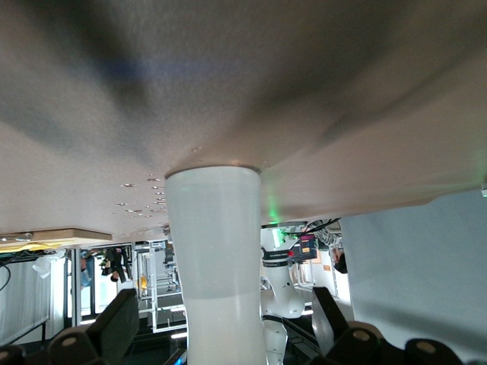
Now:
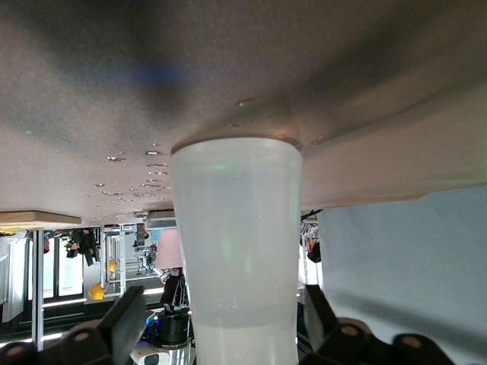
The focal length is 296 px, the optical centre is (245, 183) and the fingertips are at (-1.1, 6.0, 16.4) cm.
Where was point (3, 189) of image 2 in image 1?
[45, 208]
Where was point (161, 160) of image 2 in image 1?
[161, 184]
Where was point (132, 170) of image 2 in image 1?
[142, 192]
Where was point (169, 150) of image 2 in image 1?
[163, 177]
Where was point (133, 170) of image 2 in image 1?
[143, 192]
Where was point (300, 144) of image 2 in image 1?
[256, 168]
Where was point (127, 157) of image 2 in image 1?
[136, 183]
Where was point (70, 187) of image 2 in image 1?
[98, 207]
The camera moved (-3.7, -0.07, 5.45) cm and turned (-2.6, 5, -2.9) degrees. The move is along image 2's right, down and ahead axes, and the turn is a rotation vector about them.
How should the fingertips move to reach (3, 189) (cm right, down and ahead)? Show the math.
Match in image 1: (45, 208)
Lens distortion: small
Without the rotation = (45, 208) rotated by (2.6, -5, 2.9) degrees = (5, 184)
Disparity in y = 184 − 189 = -5 px, too small to triangulate
Depth by eye ≈ 23.0 cm
Right of the camera ≈ -19.1 cm
Down from the camera ≈ 0.5 cm
From the fingertips = (right, down, depth) − fingertips = (-19.1, 0.5, 23.0) − (-1.1, 6.0, 16.4) = (-18.0, -5.5, 6.6) cm
Between the fingers? no
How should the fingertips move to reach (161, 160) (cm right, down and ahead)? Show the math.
Match in image 1: (161, 184)
Lens distortion: small
Without the rotation = (161, 184) rotated by (2.6, -5, 2.9) degrees = (133, 165)
Disparity in x = 133 − 161 = -28 px
Pixels from centre = 133 − 245 = -112 px
Depth = (focal length × move right − pixels from centre × move ahead) / disparity = (296 × (-3.7) − (-112) × 5.45) / (-28) = (-1095.2 − (-610.4)) / (-28) = -484.8 / (-28) = 17.3 cm
Right of the camera = (x − centre x) × depth / focal length = (161 − 245) × 17.3 / 296 = -4.9 cm
Down from the camera = (y − centre y) × depth / focal length = (160 − 183) × 17.3 / 296 = -1.3 cm
From the fingertips = (right, down, depth) − fingertips = (-4.9, -1.3, 17.3) − (-1.1, 6.0, 16.4) = (-3.8, -7.3, 0.9) cm
Between the fingers? no
